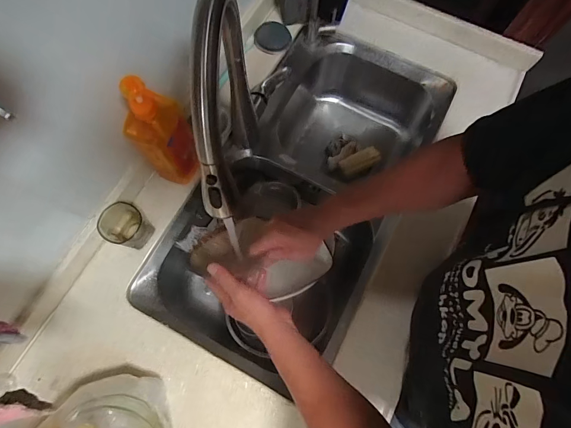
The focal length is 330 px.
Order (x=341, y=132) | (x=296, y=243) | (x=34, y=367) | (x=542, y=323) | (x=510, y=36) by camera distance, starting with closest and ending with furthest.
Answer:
1. (x=542, y=323)
2. (x=296, y=243)
3. (x=34, y=367)
4. (x=510, y=36)
5. (x=341, y=132)

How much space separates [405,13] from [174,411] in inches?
37.71

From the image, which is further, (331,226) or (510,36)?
(510,36)

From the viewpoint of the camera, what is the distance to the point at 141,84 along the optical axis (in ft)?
1.48

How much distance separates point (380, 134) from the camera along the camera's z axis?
93.2cm

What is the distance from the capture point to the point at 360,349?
0.59 metres

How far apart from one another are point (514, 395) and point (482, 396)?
4.5 cm

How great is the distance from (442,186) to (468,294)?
162mm

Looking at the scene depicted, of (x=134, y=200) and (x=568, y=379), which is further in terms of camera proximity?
(x=134, y=200)

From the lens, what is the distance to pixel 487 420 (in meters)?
0.26

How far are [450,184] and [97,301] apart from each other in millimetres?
617

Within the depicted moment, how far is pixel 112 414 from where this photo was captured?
0.47 meters

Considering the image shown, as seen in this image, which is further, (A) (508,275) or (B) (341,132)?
(B) (341,132)

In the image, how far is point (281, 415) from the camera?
55.6 centimetres

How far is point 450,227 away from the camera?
0.66m

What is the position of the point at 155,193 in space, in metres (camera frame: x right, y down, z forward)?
(-0.262, -0.042, 0.664)

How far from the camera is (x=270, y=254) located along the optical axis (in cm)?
51.7

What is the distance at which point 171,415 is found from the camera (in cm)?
55.1

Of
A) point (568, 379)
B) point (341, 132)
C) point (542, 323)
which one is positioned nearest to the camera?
point (568, 379)

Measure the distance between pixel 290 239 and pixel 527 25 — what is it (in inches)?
26.10

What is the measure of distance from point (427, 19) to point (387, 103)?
8.20 inches

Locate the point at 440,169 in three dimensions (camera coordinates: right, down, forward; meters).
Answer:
(0.210, -0.061, 0.447)

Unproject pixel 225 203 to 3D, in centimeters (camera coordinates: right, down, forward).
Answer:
(-7.2, -1.3, 40.0)
